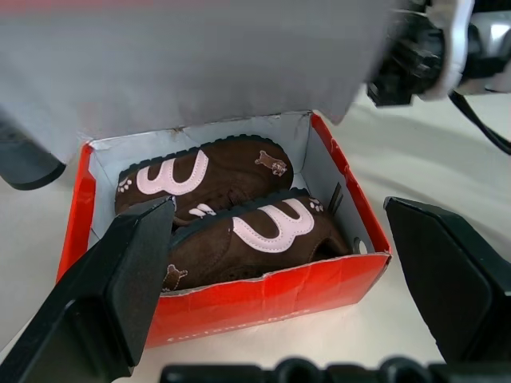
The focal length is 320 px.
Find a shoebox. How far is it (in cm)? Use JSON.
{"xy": [323, 285], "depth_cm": 19.8}
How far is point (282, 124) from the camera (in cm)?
27.3
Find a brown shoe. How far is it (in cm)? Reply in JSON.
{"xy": [217, 175], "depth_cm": 25.2}
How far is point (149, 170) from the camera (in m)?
0.25
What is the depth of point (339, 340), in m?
0.23
